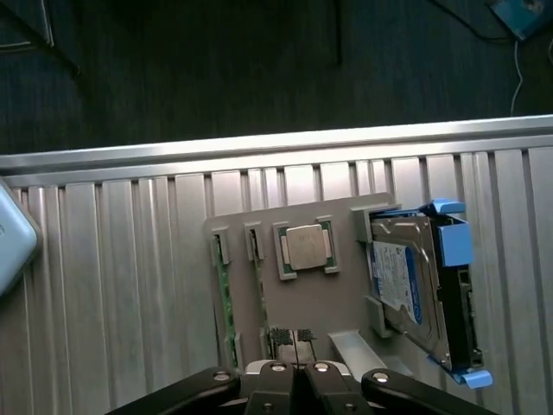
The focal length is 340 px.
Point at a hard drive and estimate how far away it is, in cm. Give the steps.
Location: (421, 277)
Opposite edges: (415, 214), (430, 355)
Size in pixels = √((430 - 415)² + (355 - 214)²) = 142 px
Real size ≈ 10.3 cm
Distance = focal length × real size / size in pixels = 340 × 10.3 / 142 = 24.7 cm
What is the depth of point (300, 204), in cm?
37.0
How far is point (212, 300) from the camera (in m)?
0.365
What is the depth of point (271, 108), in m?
1.243
